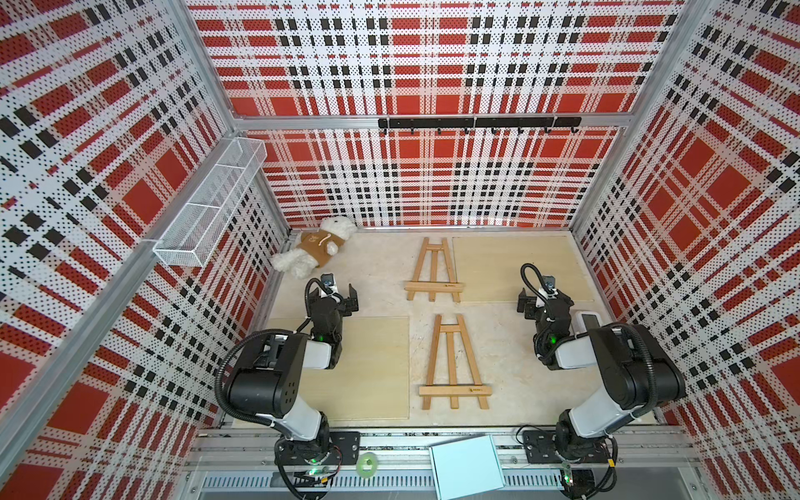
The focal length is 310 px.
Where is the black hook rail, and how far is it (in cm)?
(493, 122), 90.1 cm
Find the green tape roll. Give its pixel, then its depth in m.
(370, 456), 0.741 m
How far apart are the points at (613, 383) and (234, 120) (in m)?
1.116
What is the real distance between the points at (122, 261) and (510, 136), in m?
1.031
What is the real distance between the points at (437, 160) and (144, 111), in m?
0.763
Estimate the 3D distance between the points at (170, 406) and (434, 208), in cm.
98.8
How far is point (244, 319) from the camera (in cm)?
99.0
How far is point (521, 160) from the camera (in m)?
1.055
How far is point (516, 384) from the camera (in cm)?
85.4
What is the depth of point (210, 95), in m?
0.837
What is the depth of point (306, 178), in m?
1.097
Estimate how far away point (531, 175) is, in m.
1.103
